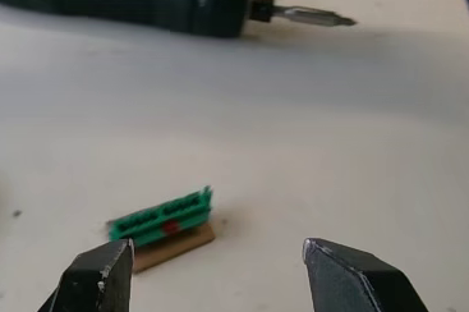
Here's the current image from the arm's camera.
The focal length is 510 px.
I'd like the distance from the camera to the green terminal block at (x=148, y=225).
215 mm
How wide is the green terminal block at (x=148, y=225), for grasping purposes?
13 mm
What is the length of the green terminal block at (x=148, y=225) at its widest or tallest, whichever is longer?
46 mm
